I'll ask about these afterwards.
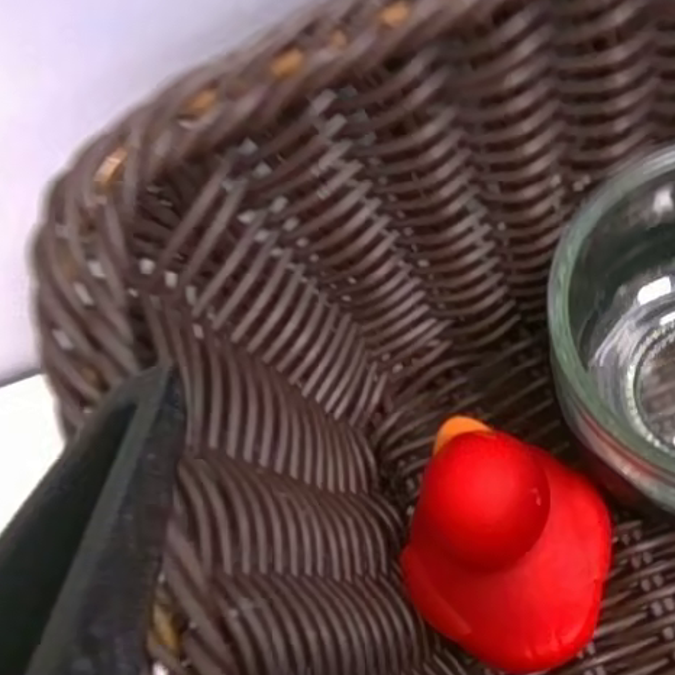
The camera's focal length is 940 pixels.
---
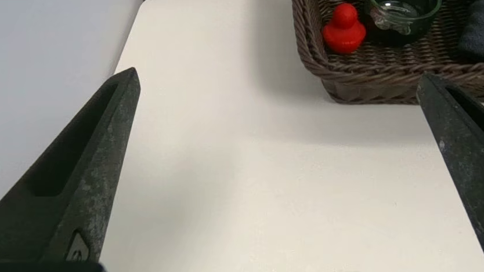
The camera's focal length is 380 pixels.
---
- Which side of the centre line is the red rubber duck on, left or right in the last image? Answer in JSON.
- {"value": "right"}
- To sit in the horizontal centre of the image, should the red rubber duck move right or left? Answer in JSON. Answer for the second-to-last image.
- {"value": "left"}
